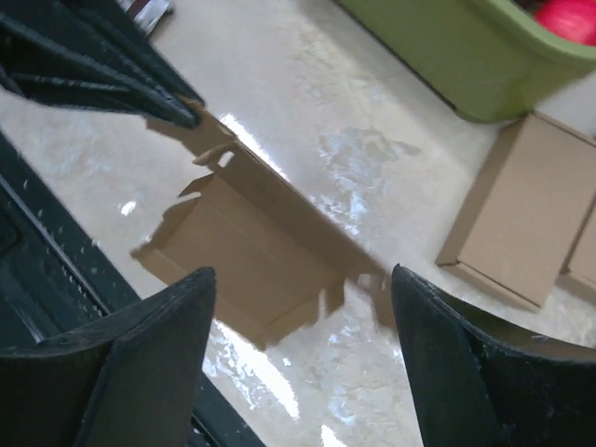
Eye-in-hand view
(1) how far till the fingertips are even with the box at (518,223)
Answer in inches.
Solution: 5.8
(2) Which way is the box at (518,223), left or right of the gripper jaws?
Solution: right
